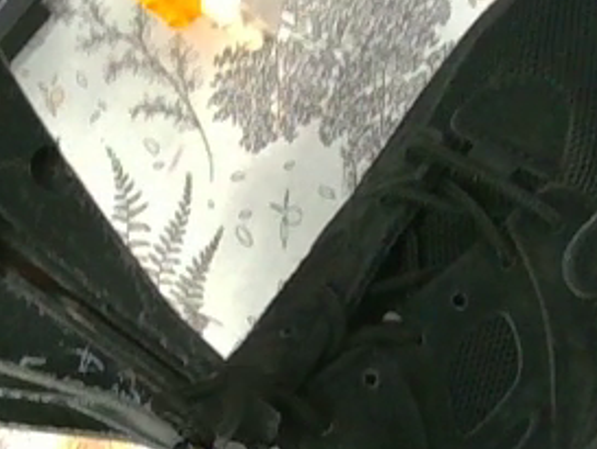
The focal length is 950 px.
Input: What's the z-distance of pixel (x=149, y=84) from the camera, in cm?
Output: 39.5 cm.
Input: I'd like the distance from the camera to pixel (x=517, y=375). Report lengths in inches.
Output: 9.3 in.
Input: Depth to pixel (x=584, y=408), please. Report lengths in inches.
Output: 9.6 in.
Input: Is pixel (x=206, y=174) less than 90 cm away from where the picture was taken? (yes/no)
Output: Yes.
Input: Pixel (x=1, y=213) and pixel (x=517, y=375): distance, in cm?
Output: 13.4 cm.
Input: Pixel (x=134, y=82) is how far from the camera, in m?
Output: 0.398 m.
